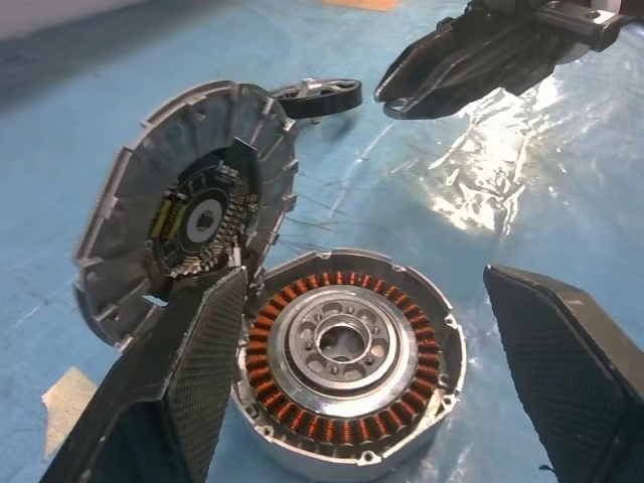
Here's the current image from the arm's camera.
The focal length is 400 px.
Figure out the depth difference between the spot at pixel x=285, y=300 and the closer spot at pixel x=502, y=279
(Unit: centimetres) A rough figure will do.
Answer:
9 cm
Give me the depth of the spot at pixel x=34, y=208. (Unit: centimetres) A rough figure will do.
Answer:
27 cm
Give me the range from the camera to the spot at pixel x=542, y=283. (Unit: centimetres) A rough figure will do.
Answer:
8 cm
